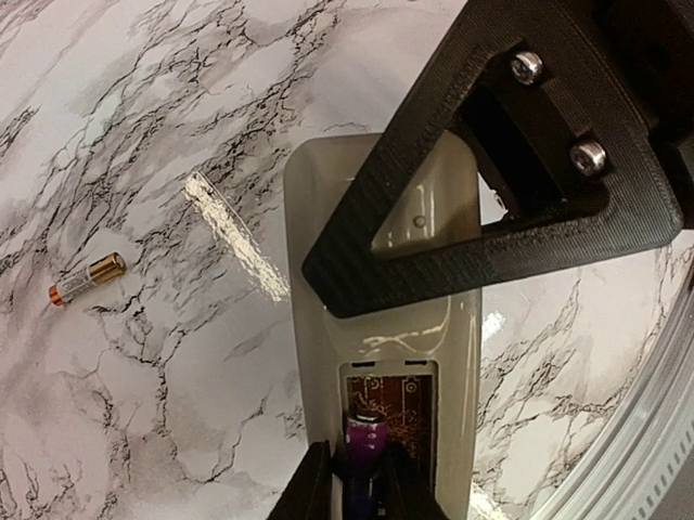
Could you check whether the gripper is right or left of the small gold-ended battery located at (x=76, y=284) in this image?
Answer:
Right
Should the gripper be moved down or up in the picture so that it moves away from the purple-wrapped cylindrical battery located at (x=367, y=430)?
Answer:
Down
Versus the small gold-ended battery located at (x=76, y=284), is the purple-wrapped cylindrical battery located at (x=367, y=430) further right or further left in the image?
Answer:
Right
